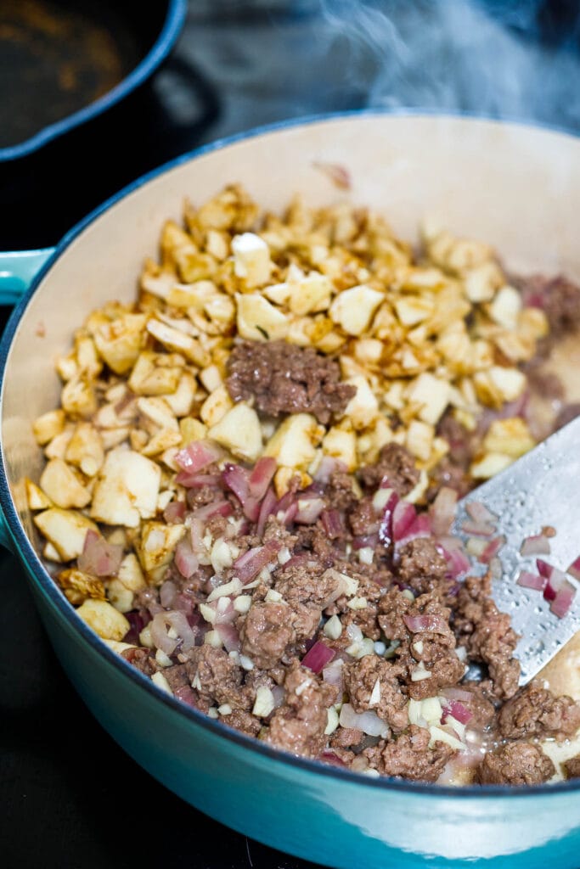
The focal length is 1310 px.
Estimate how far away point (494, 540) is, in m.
0.531
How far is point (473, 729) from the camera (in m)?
0.494
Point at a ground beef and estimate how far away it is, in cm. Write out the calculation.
Pixel: (287, 378)
Edge pixels: (228, 363), (351, 396)
Size in pixels = √((351 - 228)² + (396 - 363)²) = 127 px
Actual size ≈ 5.2 cm
Depth = focal length × actual size / size in pixels = 1310 × 5.2 / 127 = 53.6 cm
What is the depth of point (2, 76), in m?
0.693
